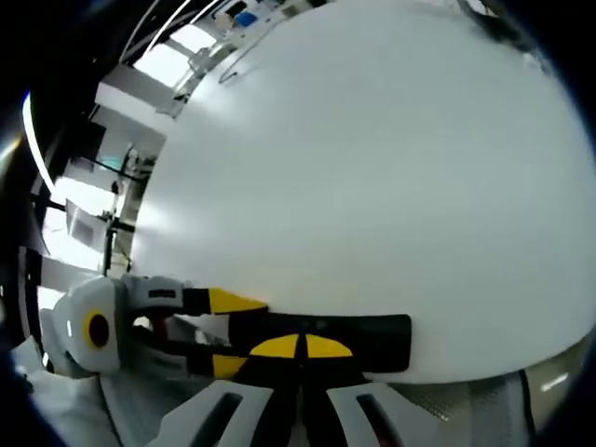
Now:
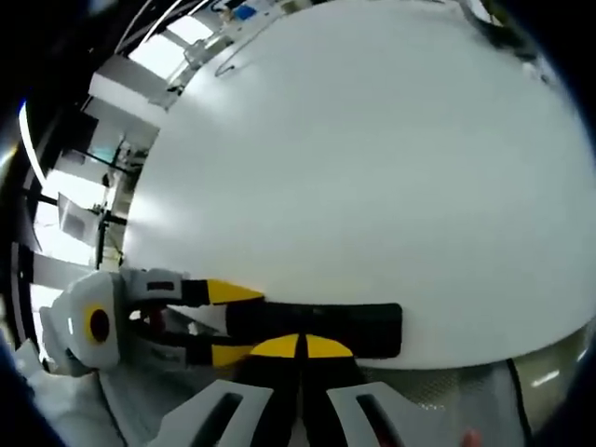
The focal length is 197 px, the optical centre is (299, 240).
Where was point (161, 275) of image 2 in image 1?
[163, 282]
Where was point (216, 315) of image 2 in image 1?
[220, 325]
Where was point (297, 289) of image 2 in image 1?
[302, 298]
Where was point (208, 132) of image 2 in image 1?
[213, 139]
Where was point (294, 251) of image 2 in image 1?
[299, 260]
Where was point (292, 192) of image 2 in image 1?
[297, 198]
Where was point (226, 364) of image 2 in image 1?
[228, 374]
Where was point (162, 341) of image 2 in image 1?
[164, 349]
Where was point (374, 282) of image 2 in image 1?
[382, 292]
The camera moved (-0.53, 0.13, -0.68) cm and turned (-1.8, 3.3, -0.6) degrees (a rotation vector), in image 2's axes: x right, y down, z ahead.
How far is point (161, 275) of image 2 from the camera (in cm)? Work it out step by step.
In image 1: (163, 282)
Lens distortion: too large to triangulate
Depth ~ 12.6 cm
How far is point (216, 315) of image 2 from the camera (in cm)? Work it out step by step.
In image 1: (220, 325)
Lens distortion: too large to triangulate
Depth ~ 18.7 cm
